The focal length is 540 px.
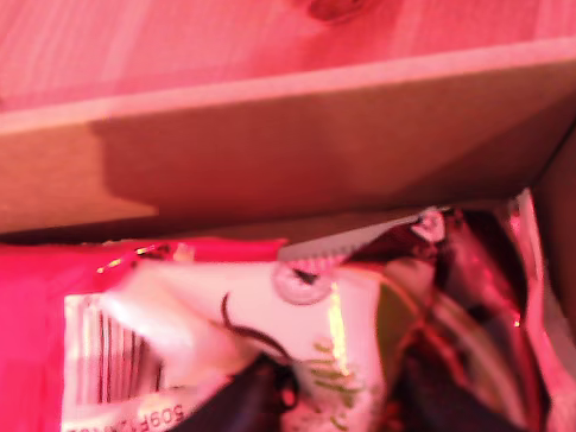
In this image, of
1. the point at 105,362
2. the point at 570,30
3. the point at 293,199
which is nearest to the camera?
the point at 105,362

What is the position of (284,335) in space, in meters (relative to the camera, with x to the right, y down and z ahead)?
(-0.001, 0.023, 0.101)

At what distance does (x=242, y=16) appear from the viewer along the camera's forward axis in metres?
0.198

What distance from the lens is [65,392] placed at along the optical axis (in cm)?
12.1

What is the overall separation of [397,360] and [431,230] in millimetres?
29

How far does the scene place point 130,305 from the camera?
0.107m

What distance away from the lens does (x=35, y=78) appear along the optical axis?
0.202m

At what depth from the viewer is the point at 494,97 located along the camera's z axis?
10.7 cm

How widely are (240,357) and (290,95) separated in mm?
53

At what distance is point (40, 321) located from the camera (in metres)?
0.128

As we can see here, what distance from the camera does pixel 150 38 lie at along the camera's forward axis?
20.0cm

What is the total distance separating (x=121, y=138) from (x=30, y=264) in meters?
0.046

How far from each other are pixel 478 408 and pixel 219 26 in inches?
6.17

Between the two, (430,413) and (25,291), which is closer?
(430,413)

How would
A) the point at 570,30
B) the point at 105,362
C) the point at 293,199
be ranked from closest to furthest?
the point at 105,362
the point at 293,199
the point at 570,30

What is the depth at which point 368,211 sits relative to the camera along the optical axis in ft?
0.523

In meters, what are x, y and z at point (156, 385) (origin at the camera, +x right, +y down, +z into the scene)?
(-0.029, 0.037, 0.117)

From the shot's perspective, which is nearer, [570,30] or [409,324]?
[409,324]

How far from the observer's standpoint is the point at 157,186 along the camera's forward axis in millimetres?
135

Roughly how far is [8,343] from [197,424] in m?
0.060

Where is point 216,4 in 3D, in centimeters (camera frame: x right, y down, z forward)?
(-2.5, -7.6, 20.1)

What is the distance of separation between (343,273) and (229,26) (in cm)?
12.6

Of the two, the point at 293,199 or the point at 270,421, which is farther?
the point at 293,199
